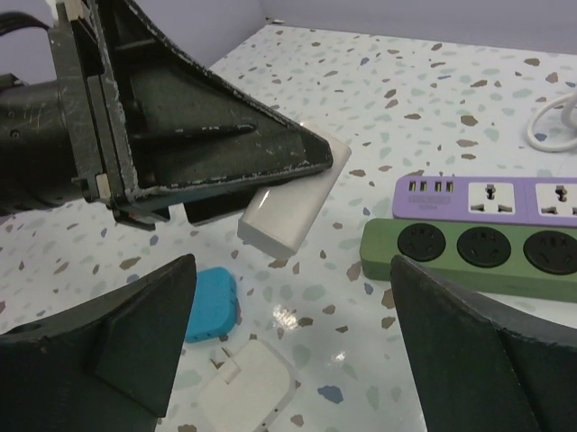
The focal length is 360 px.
If you trim the photo inward from its right edge, which gets cut off first, the white rectangular plastic plug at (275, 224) or the purple power strip at (442, 200)? -> The purple power strip.
If you cut the photo vertically between the white rectangular plastic plug and the green power strip at (514, 260), would the green power strip at (514, 260) be on the left-hand piece? -> No.
For a time-of-flight sensor at the lens, would the purple power strip at (442, 200) or the white rectangular plastic plug return its echo earlier? Answer the purple power strip at (442, 200) or the white rectangular plastic plug. -> The white rectangular plastic plug.
If a pan meant to centre the green power strip at (514, 260) went the right way but far too far, which edge of the view would the green power strip at (514, 260) drift toward, left or right? -> Left.
Suppose a depth sensor's output is colored so far things are bright and near things are dark. Which of the green power strip at (514, 260) or the white rectangular plastic plug shows up darker? -> The white rectangular plastic plug.
